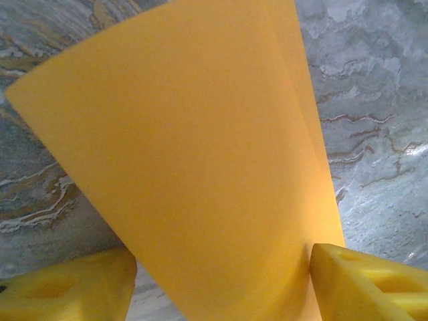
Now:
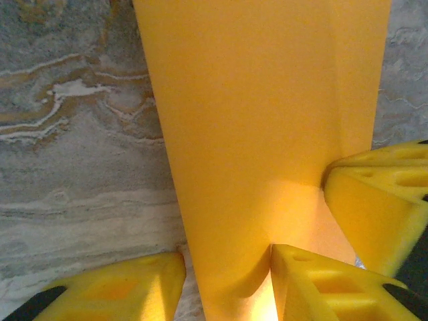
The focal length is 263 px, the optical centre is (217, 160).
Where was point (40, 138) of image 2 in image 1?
[54, 218]
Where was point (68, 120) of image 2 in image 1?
[73, 201]
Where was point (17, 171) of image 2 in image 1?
[41, 245]
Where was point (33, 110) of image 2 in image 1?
[46, 199]
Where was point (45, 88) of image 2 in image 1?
[53, 182]
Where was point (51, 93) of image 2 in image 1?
[57, 184]
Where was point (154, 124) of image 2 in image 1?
moved
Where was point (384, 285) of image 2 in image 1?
on the gripper
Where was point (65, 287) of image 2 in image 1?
on the gripper
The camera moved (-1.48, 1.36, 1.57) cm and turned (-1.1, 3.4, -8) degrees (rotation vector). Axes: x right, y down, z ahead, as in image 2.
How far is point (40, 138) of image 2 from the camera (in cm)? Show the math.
Same point in image 1: (54, 218)
Lens distortion: small
Corrected for the turn = (54, 218) rotated by (1.1, -3.4, 8) degrees = (26, 190)
Parallax in y = 190 - 138 = 52 px
Pixels from centre = 190 - 160 = 30 px
Depth = (focal length · move down - pixels from centre · move ahead) / parallax = (263 · 1.36 - 30 · 1.57) / 52 = (357.68 - 47.1) / 52 = 310.58 / 52 = 6.0 cm
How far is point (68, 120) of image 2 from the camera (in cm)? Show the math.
Same point in image 1: (73, 201)
Lens distortion: small
Corrected for the turn = (73, 201) rotated by (1.1, -3.4, 8) degrees = (48, 175)
Parallax in y = 175 - 120 = 55 px
Pixels from centre = 175 - 160 = 15 px
Depth = (focal length · move down - pixels from centre · move ahead) / parallax = (263 · 1.36 - 15 · 1.57) / 55 = (357.68 - 23.55) / 55 = 334.13 / 55 = 6.1 cm
